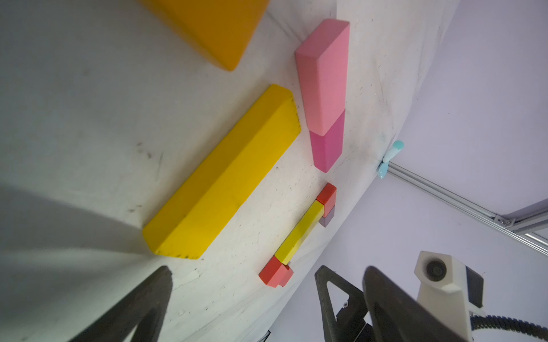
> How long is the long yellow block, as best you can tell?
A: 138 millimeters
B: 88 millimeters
B
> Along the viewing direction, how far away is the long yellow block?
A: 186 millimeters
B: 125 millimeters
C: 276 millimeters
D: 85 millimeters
D
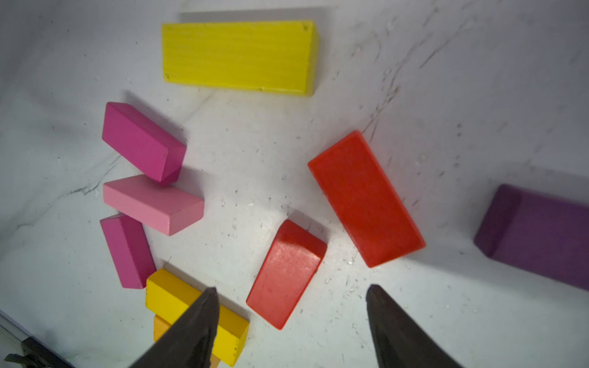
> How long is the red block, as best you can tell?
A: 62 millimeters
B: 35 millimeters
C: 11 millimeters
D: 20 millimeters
A
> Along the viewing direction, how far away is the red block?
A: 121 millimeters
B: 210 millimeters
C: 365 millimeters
A
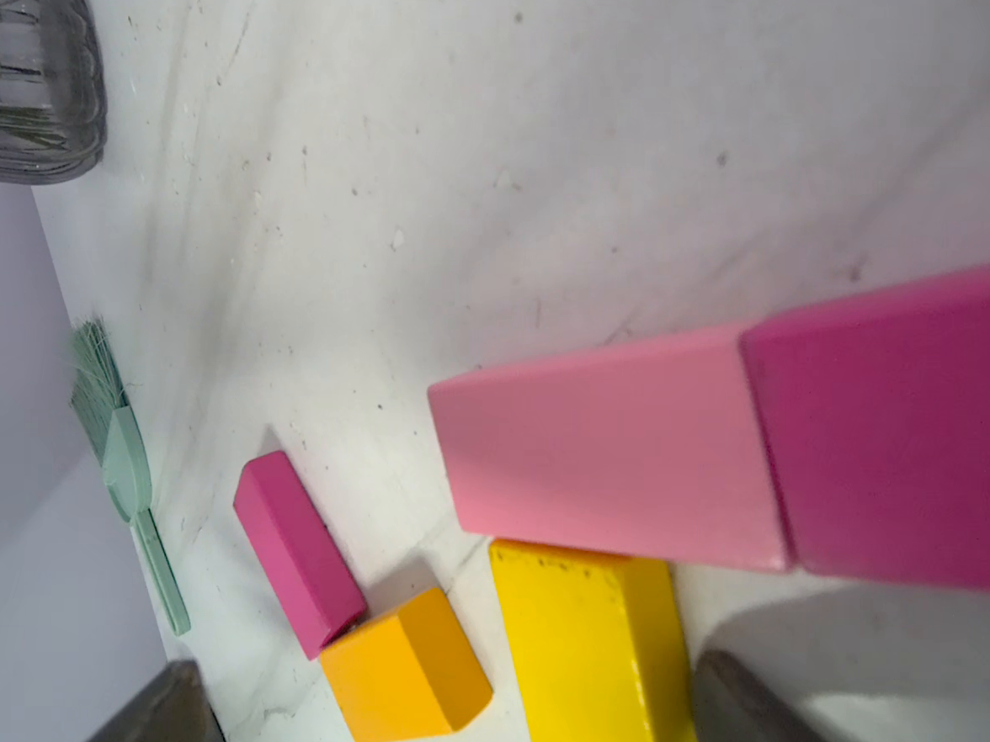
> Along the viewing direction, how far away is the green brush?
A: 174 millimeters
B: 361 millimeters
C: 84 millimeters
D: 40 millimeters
B
